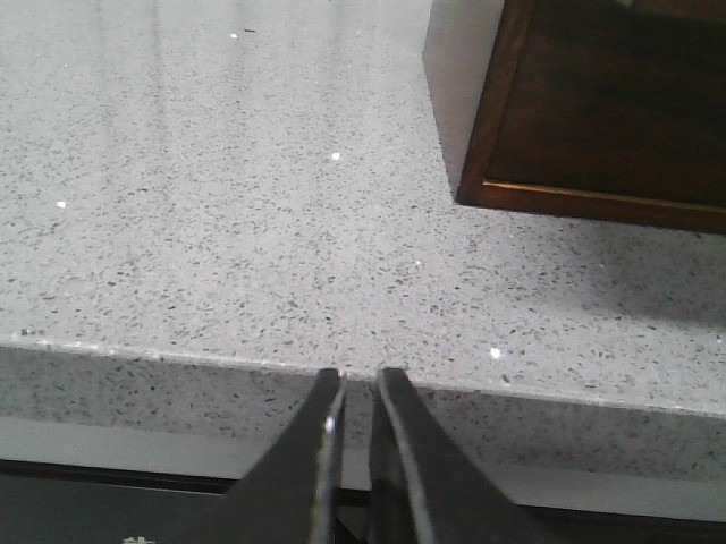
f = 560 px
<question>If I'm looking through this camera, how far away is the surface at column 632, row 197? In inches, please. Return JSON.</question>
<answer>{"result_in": 10.7}</answer>
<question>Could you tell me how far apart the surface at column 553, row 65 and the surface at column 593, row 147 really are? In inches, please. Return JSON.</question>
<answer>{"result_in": 1.8}</answer>
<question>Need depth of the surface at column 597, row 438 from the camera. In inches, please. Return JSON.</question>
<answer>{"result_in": 7.5}</answer>
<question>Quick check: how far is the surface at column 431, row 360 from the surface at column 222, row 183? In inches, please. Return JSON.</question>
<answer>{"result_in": 5.6}</answer>
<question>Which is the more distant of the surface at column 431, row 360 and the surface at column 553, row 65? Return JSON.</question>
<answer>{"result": "surface at column 553, row 65"}</answer>
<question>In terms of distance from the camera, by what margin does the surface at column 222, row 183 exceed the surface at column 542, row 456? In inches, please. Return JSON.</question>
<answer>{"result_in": 3.0}</answer>
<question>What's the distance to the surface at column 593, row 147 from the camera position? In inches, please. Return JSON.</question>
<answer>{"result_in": 10.2}</answer>
